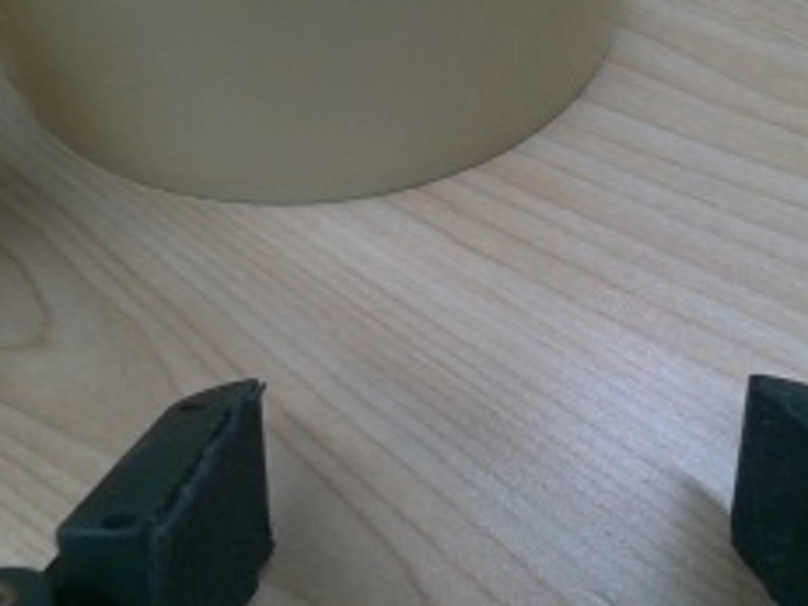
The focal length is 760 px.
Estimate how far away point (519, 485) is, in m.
0.110
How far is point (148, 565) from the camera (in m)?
0.060
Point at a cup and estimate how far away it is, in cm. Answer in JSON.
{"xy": [267, 78], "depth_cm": 11.4}
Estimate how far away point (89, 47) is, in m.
0.114
